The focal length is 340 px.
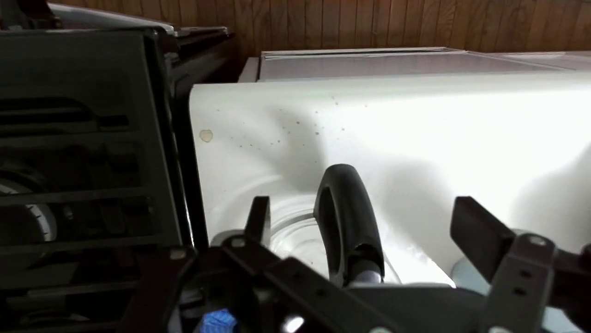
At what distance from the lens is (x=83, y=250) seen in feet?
1.138

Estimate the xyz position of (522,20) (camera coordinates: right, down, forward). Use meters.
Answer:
(0.780, -0.515, 1.174)

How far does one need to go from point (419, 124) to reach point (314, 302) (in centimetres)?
28.6

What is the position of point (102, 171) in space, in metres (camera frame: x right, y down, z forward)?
(-0.175, 0.002, 0.304)

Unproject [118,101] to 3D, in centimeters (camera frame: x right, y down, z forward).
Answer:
(-14.4, -5.4, 27.2)

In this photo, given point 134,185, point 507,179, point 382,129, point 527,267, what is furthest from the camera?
point 507,179

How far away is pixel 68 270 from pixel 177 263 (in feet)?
1.102

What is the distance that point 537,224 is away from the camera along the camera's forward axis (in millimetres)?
390

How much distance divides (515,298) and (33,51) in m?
0.323

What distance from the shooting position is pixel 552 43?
1211 mm

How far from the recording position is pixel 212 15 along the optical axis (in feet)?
3.524

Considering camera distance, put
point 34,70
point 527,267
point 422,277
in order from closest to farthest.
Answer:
point 527,267 < point 34,70 < point 422,277

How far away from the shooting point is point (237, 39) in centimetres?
111.0

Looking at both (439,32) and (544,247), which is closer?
(544,247)

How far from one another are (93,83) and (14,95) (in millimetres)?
64

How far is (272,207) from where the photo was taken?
35.5 centimetres

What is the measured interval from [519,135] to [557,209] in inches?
4.44

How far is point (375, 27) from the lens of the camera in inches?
45.33

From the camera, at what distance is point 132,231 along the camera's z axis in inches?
13.71

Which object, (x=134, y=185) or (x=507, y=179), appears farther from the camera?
(x=507, y=179)

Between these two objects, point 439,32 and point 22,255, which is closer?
point 22,255

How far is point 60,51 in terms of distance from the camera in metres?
0.252

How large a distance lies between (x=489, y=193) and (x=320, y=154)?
0.194 meters
